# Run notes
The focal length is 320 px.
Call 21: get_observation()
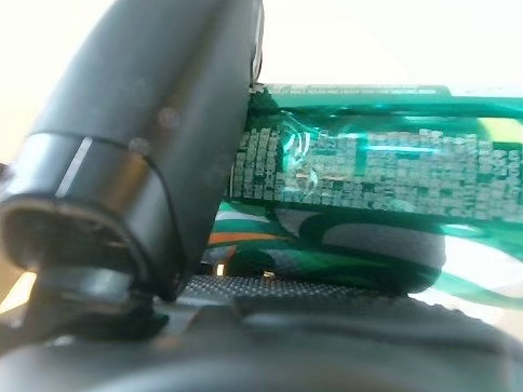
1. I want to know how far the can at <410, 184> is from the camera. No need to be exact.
about 7 cm
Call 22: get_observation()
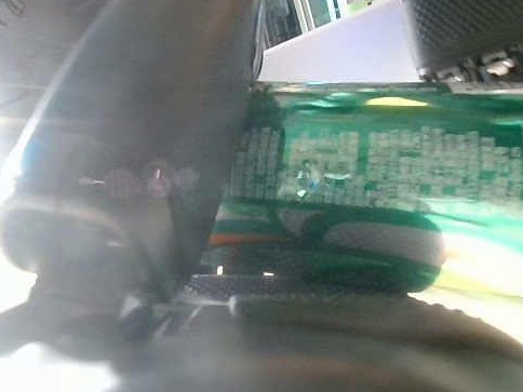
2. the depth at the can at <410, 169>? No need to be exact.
about 7 cm
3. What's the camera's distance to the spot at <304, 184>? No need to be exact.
about 7 cm
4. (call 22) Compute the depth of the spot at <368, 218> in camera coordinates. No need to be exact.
about 7 cm
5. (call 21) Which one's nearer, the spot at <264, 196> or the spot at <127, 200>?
the spot at <127, 200>
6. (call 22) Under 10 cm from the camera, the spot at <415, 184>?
yep
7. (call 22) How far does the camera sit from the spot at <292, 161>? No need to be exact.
about 7 cm
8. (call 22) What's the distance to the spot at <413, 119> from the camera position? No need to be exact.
about 7 cm
